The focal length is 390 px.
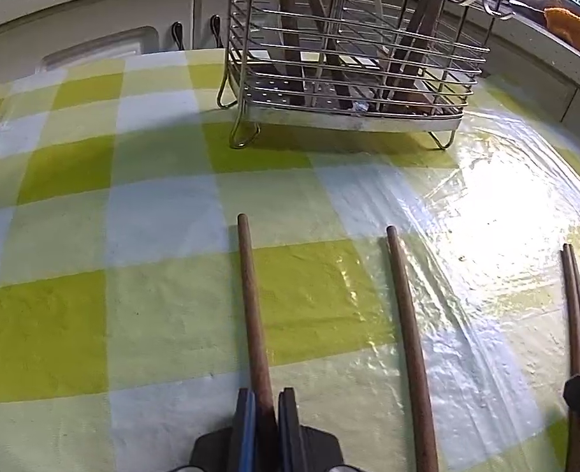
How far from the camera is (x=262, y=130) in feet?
0.831

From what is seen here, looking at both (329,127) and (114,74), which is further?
(114,74)

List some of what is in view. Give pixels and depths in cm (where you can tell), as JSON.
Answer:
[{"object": "chopsticks", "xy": [252, 294], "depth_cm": 15.8}, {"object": "wire rack", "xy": [350, 45]}]

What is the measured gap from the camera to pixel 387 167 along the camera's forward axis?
0.801ft

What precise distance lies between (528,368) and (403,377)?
2.74 inches

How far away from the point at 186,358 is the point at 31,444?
0.068 metres

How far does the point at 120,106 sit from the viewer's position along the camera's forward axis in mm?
263

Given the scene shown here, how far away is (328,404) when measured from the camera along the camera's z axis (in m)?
0.131

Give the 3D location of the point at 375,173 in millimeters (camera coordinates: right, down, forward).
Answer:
(52, -40, 237)

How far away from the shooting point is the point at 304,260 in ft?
0.581

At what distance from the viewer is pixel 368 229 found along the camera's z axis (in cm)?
19.9

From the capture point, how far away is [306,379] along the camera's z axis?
0.137 m

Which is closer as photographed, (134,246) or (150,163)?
(134,246)

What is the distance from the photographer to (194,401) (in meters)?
0.124

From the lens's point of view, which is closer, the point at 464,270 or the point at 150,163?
the point at 464,270

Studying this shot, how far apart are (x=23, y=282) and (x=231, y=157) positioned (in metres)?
0.133

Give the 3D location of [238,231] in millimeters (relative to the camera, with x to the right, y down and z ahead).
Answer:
(-24, -2, 183)

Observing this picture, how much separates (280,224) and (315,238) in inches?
0.73
